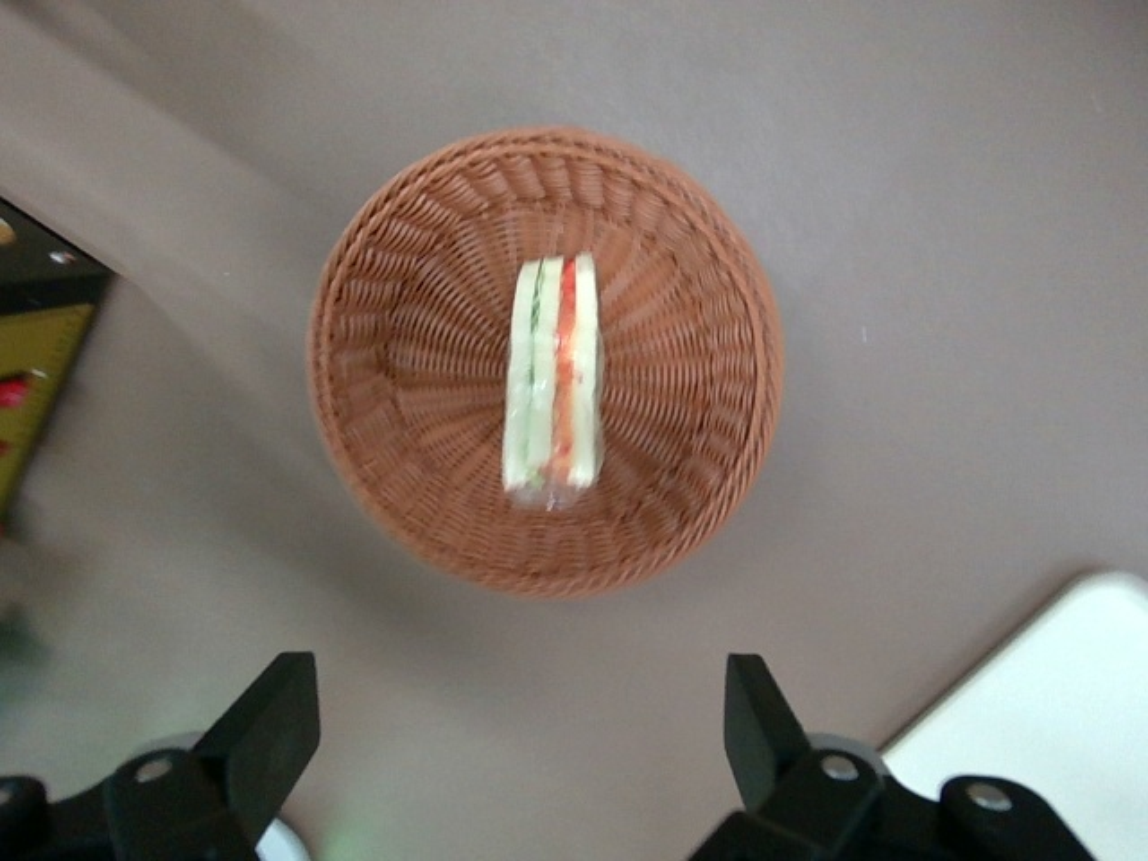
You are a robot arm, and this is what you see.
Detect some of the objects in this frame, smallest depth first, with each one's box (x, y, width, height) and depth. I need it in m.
- wrapped sandwich: [502, 253, 99, 256], 0.368 m
- black and yellow box: [0, 201, 111, 328], 0.430 m
- brown wicker basket: [310, 127, 472, 470], 0.468 m
- white rectangular board: [884, 572, 264, 289], 0.532 m

